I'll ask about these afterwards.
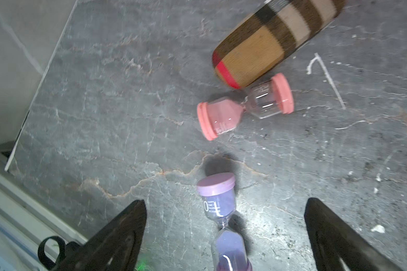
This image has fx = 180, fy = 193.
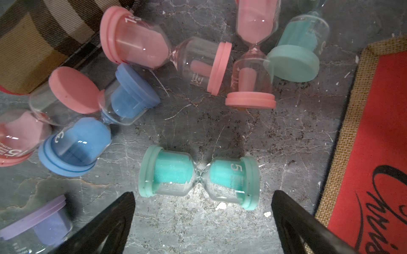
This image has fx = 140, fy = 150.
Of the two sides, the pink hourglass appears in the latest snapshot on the left.
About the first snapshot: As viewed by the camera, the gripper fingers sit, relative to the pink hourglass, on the left.
